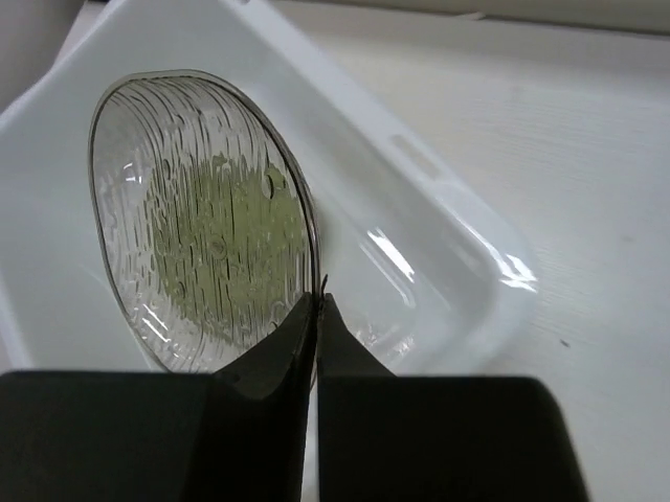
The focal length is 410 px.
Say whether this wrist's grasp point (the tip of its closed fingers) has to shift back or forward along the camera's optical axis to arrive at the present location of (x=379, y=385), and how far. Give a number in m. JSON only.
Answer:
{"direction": "back", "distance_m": 0.116}

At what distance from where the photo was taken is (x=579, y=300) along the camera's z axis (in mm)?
324

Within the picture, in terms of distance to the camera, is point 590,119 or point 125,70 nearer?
point 590,119

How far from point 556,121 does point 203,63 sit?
35.7 cm

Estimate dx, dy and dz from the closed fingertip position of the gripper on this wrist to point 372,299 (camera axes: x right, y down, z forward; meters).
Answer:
(0.040, 0.022, 0.227)

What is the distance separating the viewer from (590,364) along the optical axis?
312 millimetres

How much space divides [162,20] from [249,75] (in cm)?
9.2

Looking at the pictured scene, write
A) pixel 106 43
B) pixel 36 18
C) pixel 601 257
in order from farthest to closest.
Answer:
pixel 36 18 → pixel 106 43 → pixel 601 257

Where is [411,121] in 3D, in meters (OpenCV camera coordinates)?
(0.076, -0.135, 0.406)

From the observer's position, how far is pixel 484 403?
0.032m

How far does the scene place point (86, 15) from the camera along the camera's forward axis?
62.7cm

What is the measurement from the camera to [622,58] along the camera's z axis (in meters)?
0.356

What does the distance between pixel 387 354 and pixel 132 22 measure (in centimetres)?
38.5

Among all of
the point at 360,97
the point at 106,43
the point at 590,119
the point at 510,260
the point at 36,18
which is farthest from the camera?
the point at 36,18

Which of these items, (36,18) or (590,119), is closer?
(590,119)

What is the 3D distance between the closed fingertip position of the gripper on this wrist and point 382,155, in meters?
0.130

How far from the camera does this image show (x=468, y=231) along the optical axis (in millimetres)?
220

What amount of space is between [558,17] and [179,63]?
37.8 cm

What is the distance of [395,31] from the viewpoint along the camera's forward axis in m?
0.437

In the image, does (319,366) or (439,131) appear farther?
(439,131)

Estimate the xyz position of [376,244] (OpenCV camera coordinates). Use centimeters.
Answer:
(3.8, -1.2, 38.5)

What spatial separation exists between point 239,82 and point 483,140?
268mm

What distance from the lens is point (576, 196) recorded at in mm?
343

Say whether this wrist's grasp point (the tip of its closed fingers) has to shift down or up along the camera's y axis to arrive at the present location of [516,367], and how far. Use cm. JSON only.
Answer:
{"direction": "down", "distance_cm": 7.2}

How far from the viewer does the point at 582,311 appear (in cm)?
32.2

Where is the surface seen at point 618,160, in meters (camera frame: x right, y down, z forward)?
(0.236, -0.081, 0.338)

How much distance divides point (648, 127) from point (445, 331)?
23.9cm
